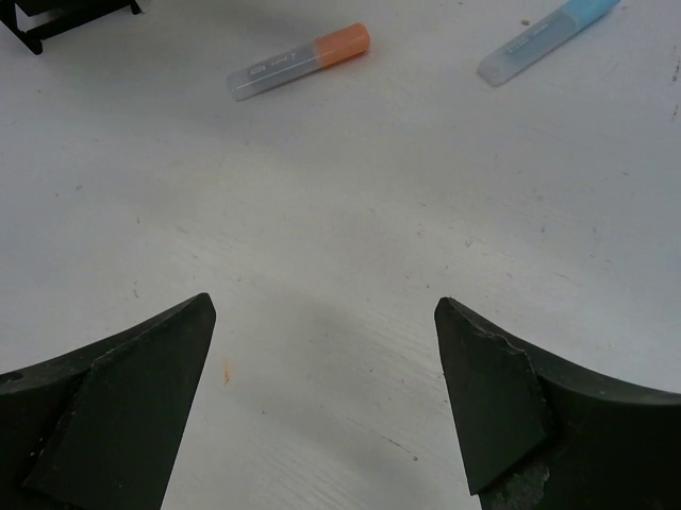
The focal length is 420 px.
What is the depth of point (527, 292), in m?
0.250
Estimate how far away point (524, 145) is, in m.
0.286
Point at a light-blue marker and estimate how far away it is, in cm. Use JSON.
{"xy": [566, 21], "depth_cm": 30.3}
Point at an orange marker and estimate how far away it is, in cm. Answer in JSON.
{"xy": [351, 41], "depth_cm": 32.3}
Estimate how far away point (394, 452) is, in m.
0.228
